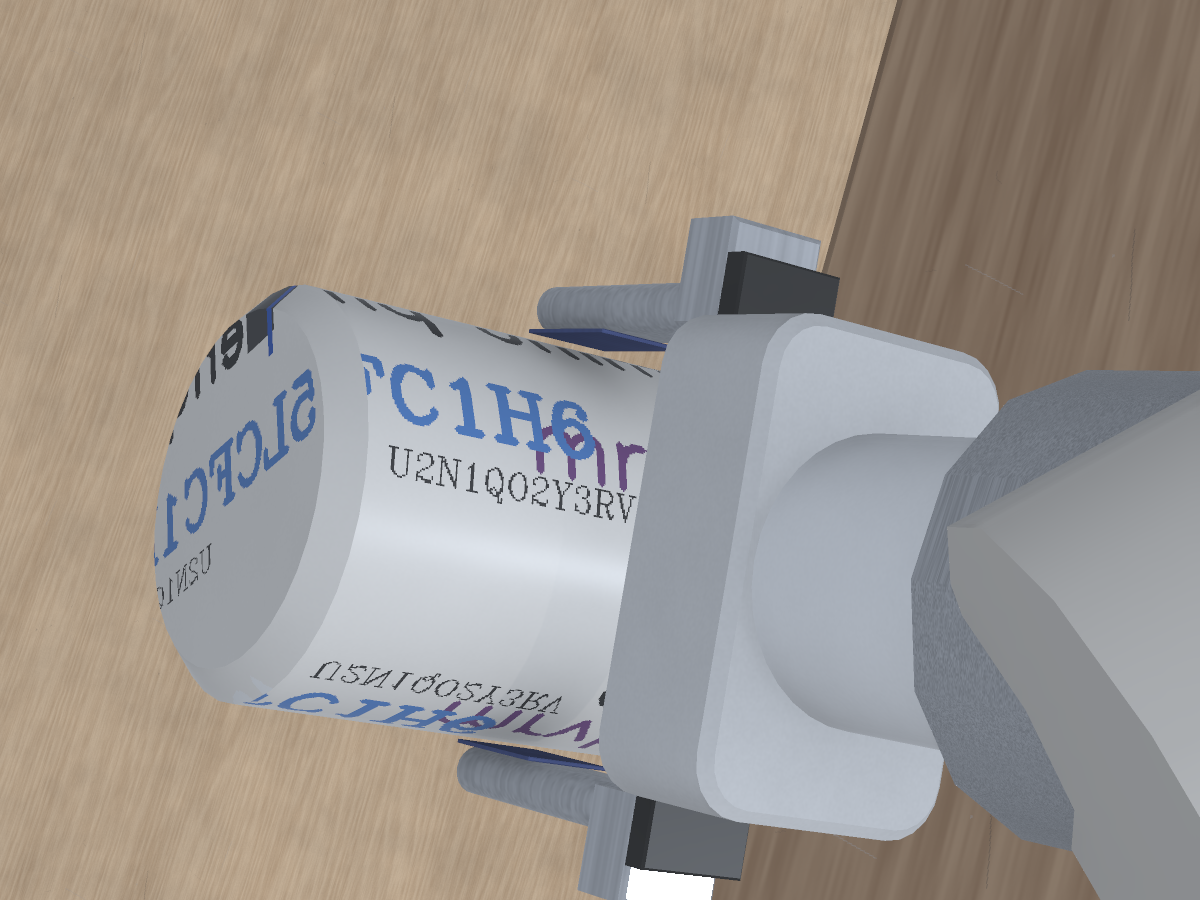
> What is the true 3D distance from the jar at pixel (402,520) to pixel (723,230)? I need it in cm.
about 8.0 centimetres
> Checking: how far is the jar at pixel (402,520) from my camera right now? I need it in cm.
about 47.7 centimetres
> Say whether pixel (1074,394) is located less than 22 centimetres from the camera that shot this.
no
> Which of pixel (723,230) and pixel (964,646) is the camera farther from?
pixel (723,230)
> How far into the scene is pixel (611,129), counting from the camera? I need it in cm.
about 168.5 centimetres
> So how far away from us is pixel (778,777) in this picture? I need it in cm.
about 43.0 centimetres
> Which is farther out, pixel (1142,372) or pixel (854,810)?
pixel (854,810)
> Between pixel (1142,372) and pixel (964,646), how far is it? I need it in cm.
about 5.1 centimetres
